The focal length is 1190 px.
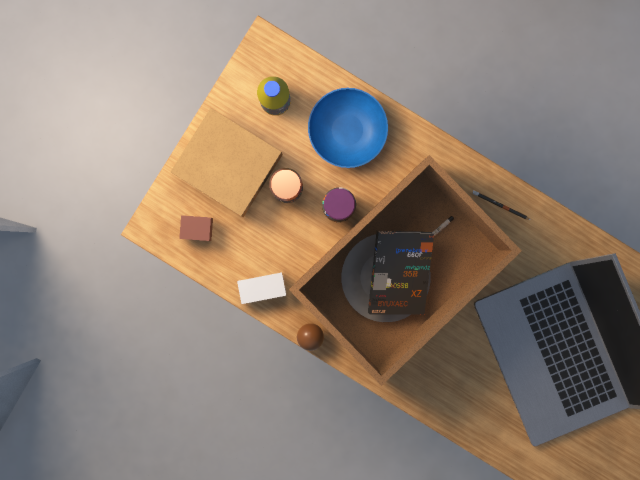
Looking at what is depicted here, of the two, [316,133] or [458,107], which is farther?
[458,107]

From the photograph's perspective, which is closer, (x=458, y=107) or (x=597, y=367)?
(x=597, y=367)

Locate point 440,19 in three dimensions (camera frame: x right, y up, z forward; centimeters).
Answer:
(34.5, 63.1, 340.8)

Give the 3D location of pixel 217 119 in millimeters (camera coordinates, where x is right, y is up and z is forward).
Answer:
(-208, 244, 2416)

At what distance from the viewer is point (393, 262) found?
2.41 metres

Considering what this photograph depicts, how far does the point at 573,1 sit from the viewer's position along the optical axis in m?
3.41

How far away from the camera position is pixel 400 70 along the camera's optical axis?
3407 millimetres

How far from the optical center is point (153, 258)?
3.40 m

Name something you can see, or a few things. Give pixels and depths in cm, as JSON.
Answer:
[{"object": "block", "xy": [196, 228], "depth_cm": 243.9}, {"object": "book", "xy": [400, 272], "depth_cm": 242.4}]

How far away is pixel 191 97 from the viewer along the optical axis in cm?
340.6

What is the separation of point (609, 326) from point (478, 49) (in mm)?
1233

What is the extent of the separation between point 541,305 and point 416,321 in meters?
0.26

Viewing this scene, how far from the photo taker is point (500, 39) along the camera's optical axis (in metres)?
3.41

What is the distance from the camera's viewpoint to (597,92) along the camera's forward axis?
340.7 centimetres

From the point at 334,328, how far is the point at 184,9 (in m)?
1.43

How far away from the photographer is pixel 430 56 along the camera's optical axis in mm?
3407

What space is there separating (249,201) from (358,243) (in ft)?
0.81

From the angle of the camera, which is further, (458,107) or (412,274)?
(458,107)
